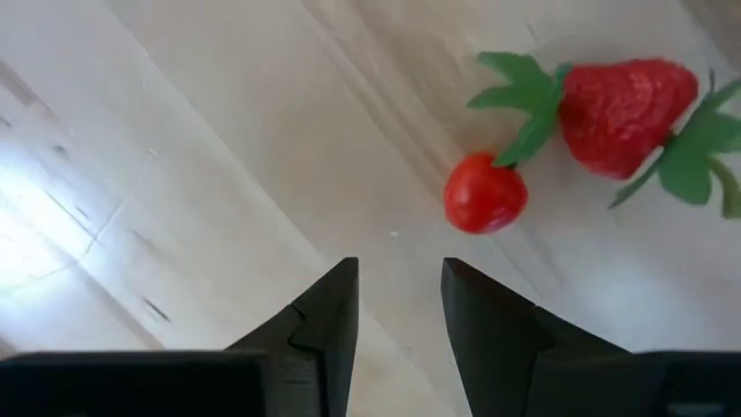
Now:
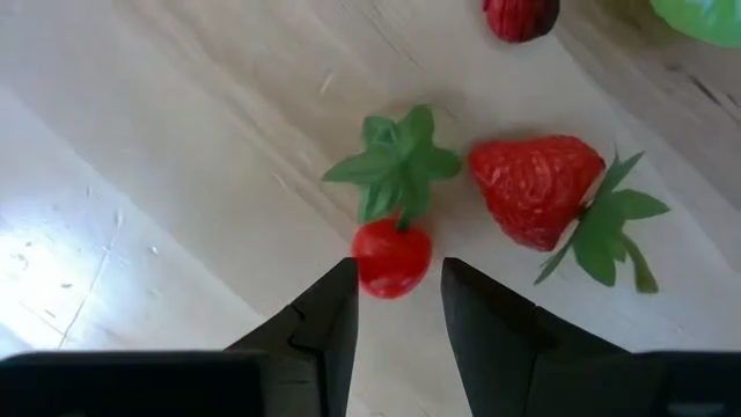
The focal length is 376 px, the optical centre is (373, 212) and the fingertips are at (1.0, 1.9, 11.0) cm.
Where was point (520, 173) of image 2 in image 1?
[616, 89]
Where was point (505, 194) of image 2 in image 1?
[592, 113]
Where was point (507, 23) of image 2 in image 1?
out of view
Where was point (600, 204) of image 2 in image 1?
[689, 132]
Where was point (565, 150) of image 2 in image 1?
[668, 69]
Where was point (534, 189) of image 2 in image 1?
[628, 106]
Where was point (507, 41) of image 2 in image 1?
out of view
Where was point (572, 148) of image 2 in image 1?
[675, 69]
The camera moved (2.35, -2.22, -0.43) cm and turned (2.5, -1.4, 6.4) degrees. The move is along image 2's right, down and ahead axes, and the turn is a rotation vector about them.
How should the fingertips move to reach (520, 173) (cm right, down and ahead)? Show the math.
Same point in image 1: (616, 89)
Lens distortion: small
Without the rotation = (616, 89) rotated by (-2.5, 1.4, -6.4) degrees = (611, 78)
Disparity in y = 78 - 173 = -95 px
Pixels from centre = 78 - 212 = -134 px
Depth = (focal length · move down - pixels from centre · move ahead) / disparity = (376 · (-2.22) - (-134) · (-0.43)) / (-95) = (-834.72 - 57.62) / (-95) = -892.34 / (-95) = 9.4 cm
Right of the camera = (x - centre x) · depth / focal length = (520 - 373) · 9.4 / 376 = 3.7 cm
Down from the camera = (y - centre y) · depth / focal length = (173 - 212) · 9.4 / 376 = -1.0 cm
Offset = (right, down, depth) - fingertips = (3.7, -1.0, 9.4) - (1.0, 1.9, 11.0) = (2.7, -2.9, -1.6) cm
If I closed now, would that point be between the fingertips? no
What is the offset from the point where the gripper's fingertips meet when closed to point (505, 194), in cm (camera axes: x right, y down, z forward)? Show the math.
Same point in image 1: (592, 113)
Lens distortion: small
Without the rotation = (592, 113) rotated by (-2.5, 1.4, -6.4) degrees = (590, 105)
Disparity in y = 105 - 194 = -89 px
Pixels from centre = 105 - 212 = -107 px
Depth = (focal length · move down - pixels from centre · move ahead) / disparity = (376 · (-2.22) - (-107) · (-0.43)) / (-89) = (-834.72 - 46.01) / (-89) = -880.73 / (-89) = 9.9 cm
Right of the camera = (x - centre x) · depth / focal length = (505 - 373) · 9.9 / 376 = 3.5 cm
Down from the camera = (y - centre y) · depth / focal length = (194 - 212) · 9.9 / 376 = -0.5 cm
Offset = (right, down, depth) - fingertips = (3.5, -0.5, 9.9) - (1.0, 1.9, 11.0) = (2.5, -2.4, -1.1) cm
If I closed now, would that point be between the fingertips? no
